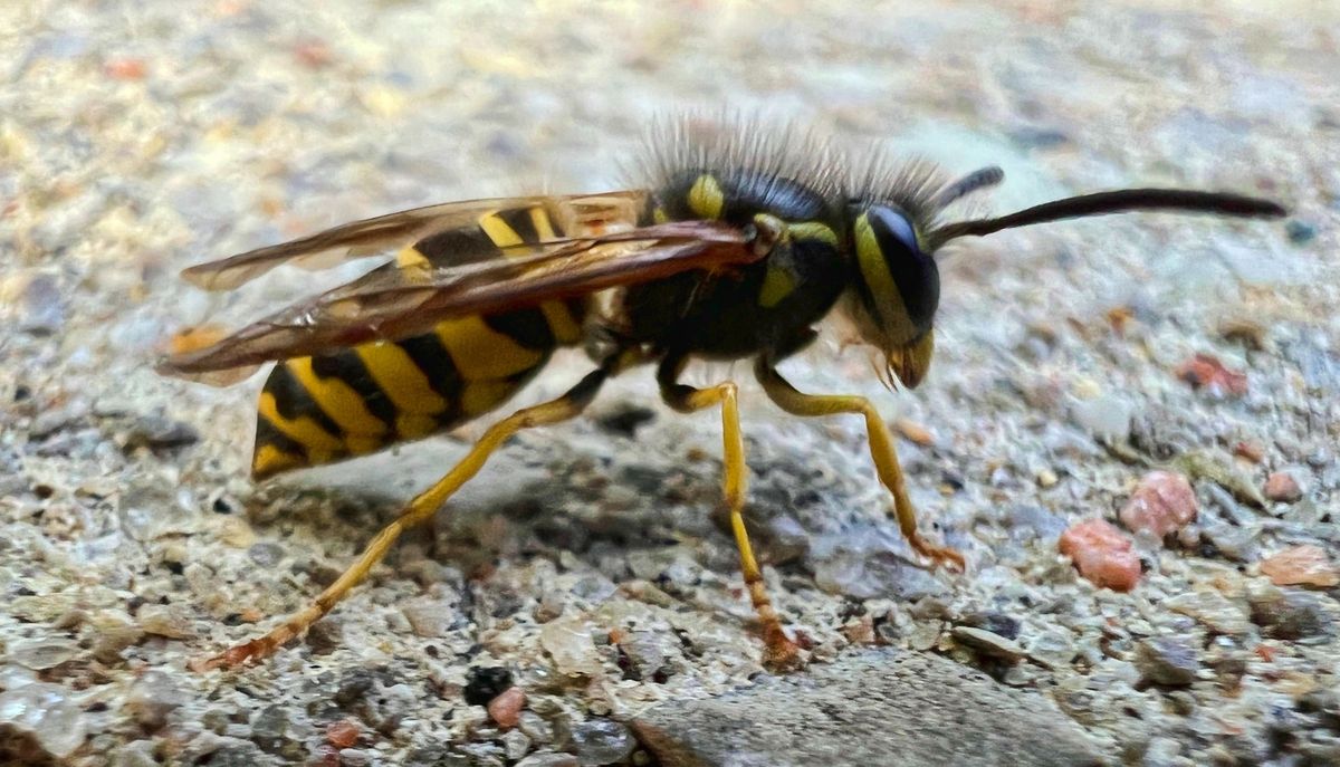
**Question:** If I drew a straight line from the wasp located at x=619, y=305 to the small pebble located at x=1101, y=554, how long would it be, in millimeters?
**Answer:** About 11 mm.

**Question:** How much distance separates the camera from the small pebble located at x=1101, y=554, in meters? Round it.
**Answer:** About 0.03 m.

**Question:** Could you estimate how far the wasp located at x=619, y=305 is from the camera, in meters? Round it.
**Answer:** About 0.04 m.

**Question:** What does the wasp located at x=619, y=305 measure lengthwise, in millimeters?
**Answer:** About 23 mm.

